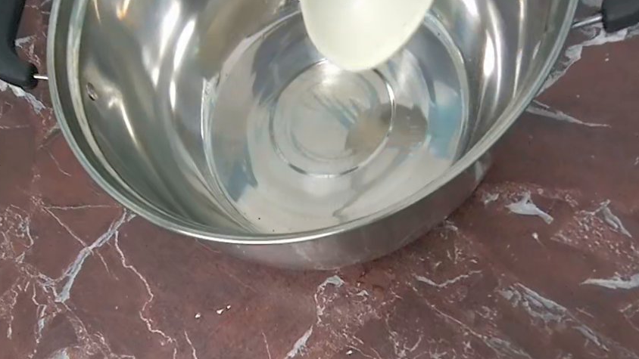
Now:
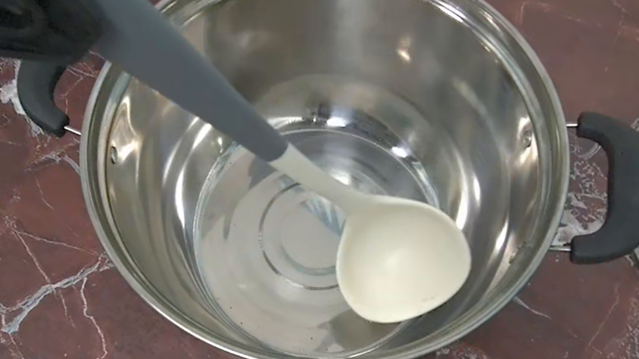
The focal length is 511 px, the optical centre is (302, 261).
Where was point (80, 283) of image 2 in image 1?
[113, 237]
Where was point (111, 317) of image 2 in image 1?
[149, 261]
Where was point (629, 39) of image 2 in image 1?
out of view
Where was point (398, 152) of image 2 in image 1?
out of view
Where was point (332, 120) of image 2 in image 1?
out of view
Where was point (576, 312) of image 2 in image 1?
out of view
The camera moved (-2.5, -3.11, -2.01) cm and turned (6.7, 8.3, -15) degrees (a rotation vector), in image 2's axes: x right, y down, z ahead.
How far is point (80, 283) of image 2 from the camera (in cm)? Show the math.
Same point in image 1: (113, 237)
Lens distortion: small
Without the rotation = (113, 237) rotated by (-6.7, -8.3, 15) degrees = (31, 235)
Disparity in x = 31 − 80 = -49 px
Pixels from centre = 31 − 302 = -271 px
Depth = (focal length × move right − pixels from centre × move ahead) ÷ disparity = (511 × (-2.5) − (-271) × (-2.01)) ÷ (-49) = (-1277.5 − 544.71) ÷ (-49) = -1822.21 ÷ (-49) = 37.2 cm
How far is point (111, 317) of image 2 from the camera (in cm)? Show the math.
Same point in image 1: (149, 261)
Lens distortion: small
Without the rotation = (149, 261) rotated by (-6.7, -8.3, 15) degrees = (62, 270)
Disparity in x = 62 − 111 = -49 px
Pixels from centre = 62 − 302 = -240 px
Depth = (focal length × move right − pixels from centre × move ahead) ÷ disparity = (511 × (-2.5) − (-240) × (-2.01)) ÷ (-49) = (-1277.5 − 482.4) ÷ (-49) = -1759.9 ÷ (-49) = 35.9 cm
